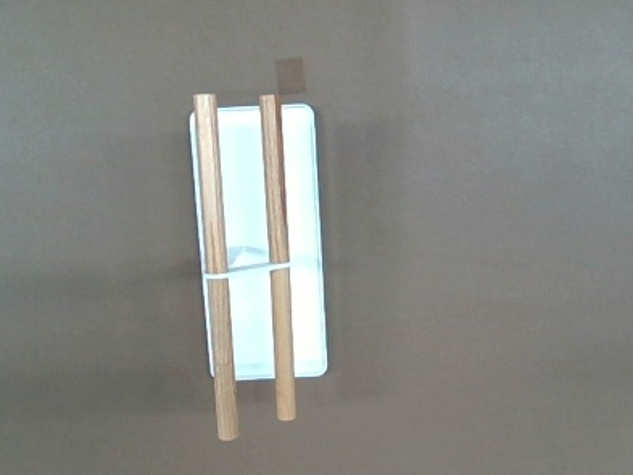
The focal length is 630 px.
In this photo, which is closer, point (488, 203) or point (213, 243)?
point (213, 243)

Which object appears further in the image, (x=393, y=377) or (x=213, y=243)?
(x=393, y=377)

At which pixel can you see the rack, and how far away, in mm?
[277,203], 445 mm

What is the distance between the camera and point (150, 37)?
0.53 meters

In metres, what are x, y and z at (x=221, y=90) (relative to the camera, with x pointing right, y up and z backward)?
(-0.080, 0.123, -0.538)

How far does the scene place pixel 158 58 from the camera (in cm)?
53.6

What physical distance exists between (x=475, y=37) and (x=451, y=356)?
28.0 centimetres

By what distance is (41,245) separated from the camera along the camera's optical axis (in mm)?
553

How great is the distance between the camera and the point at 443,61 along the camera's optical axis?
21.12 inches

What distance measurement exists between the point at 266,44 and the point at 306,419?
0.34m

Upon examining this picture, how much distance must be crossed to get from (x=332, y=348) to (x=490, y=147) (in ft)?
0.74

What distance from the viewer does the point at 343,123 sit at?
542 millimetres

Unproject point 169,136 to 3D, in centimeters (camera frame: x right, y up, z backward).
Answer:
(-12.5, 8.6, -54.3)

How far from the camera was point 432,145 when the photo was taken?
1.785ft

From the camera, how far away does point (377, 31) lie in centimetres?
53.3

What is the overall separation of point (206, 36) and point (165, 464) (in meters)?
0.39

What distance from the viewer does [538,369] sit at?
1.861 ft
